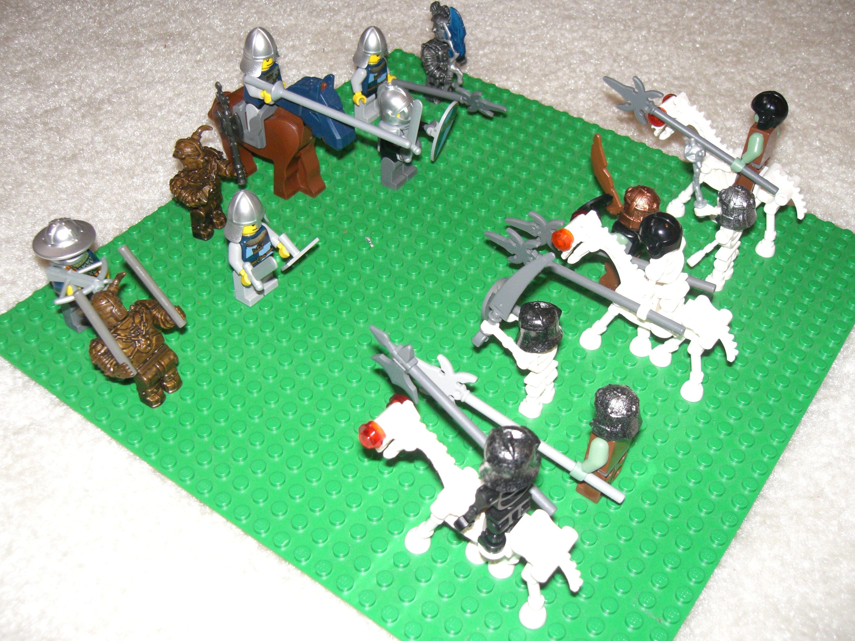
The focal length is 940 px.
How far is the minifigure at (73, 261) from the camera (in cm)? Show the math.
Edges: (48, 223), (88, 325)
Actual span ≈ 3.8 cm
Span in the image = sqrt((88 - 48)^2 + (325 - 223)^2) = 110 px
Distance = focal length * actual span / span in the image = 940 * 3.8 / 110 = 32.5 cm
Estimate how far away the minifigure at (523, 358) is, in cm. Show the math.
Edges: (526, 303), (526, 417)
Actual span ≈ 3.7 cm
Span in the image = 417 - 303 = 114 px
Distance = focal length * actual span / span in the image = 940 * 3.7 / 114 = 30.5 cm
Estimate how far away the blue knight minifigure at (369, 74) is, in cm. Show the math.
Edges: (378, 27), (368, 123)
Actual span ≈ 4.4 cm
Span in the image = sqrt((378 - 368)^2 + (123 - 27)^2) = 97 px
Distance = focal length * actual span / span in the image = 940 * 4.4 / 97 = 42.6 cm
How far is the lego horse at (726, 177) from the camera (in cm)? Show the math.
Edges: (660, 104), (806, 212)
Actual span ≈ 7.2 cm
Span in the image = sqrt((806 - 660)^2 + (212 - 104)^2) = 182 px
Distance = focal length * actual span / span in the image = 940 * 7.2 / 182 = 37.2 cm
